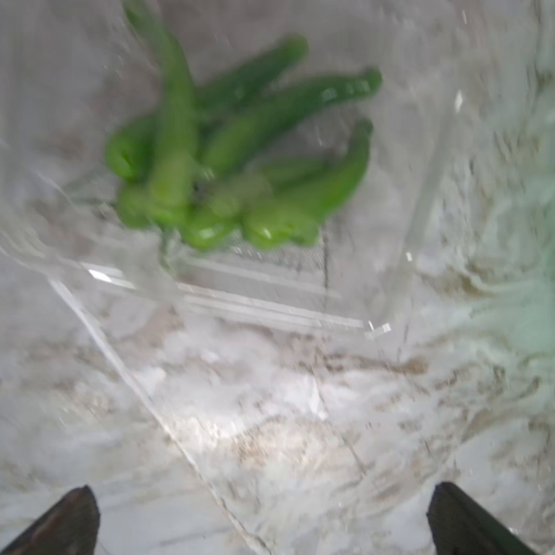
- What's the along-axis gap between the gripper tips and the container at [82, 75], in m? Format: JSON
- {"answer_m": 0.138}
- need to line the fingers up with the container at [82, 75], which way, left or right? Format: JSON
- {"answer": "left"}
